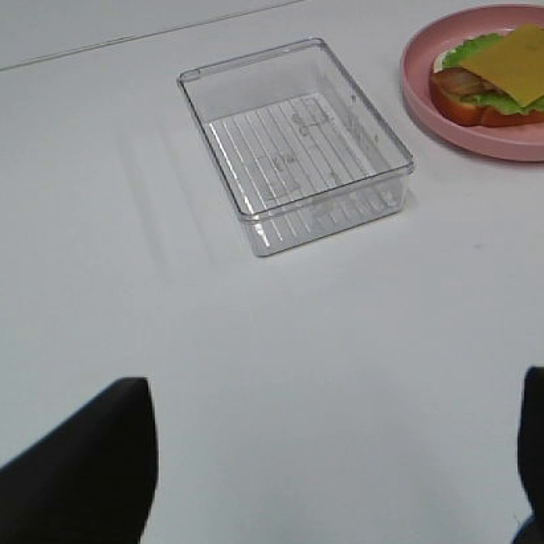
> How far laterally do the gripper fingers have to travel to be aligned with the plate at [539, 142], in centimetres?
right: 16.8 cm
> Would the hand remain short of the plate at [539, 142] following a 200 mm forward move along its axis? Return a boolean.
true
